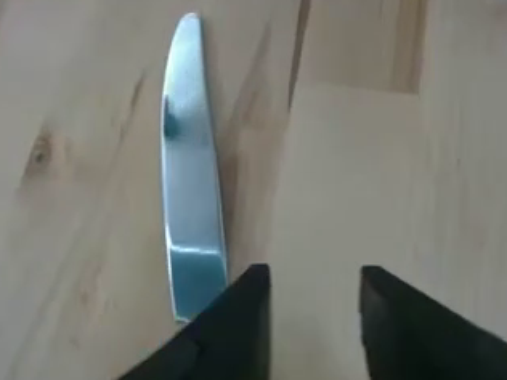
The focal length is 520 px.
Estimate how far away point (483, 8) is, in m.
0.193
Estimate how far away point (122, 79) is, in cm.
19.0
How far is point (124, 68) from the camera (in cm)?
19.2
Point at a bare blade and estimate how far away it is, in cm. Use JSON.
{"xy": [191, 196], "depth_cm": 17.3}
